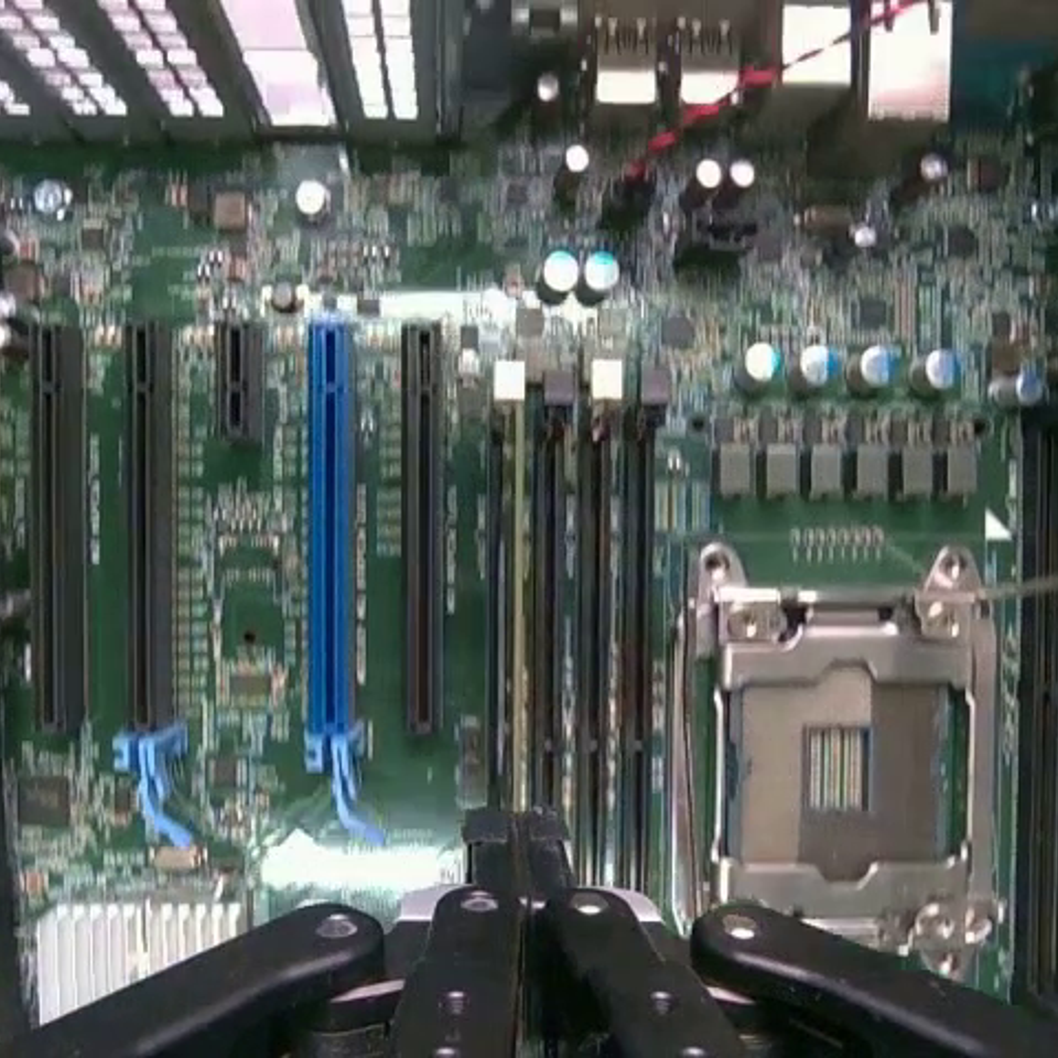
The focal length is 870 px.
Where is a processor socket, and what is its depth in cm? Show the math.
Position in the image: (856, 693)
Endpoints: (717, 762), (995, 755)
Size in the image = √((995 - 717)² + (762 - 755)²) = 278 px
Actual size ≈ 6.6 cm
Distance = focal length · actual size / size in the image = 870 · 6.6 / 278 = 20.7 cm
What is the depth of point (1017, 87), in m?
0.196
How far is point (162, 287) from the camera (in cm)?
19.6
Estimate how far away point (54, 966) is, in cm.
18.8
